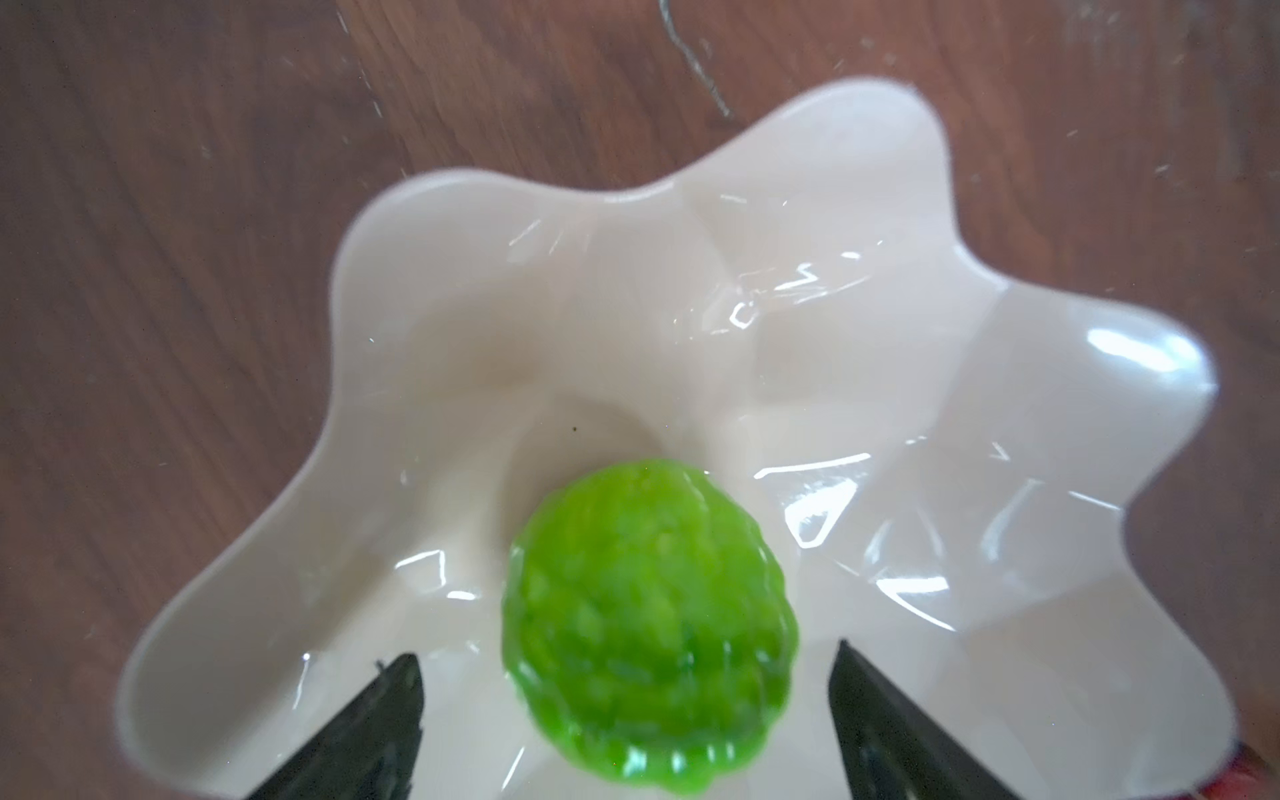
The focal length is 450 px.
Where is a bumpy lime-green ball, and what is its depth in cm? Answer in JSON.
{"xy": [647, 624], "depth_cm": 9.4}
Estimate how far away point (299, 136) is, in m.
0.14
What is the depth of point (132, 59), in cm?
13.6
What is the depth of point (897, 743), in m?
0.07
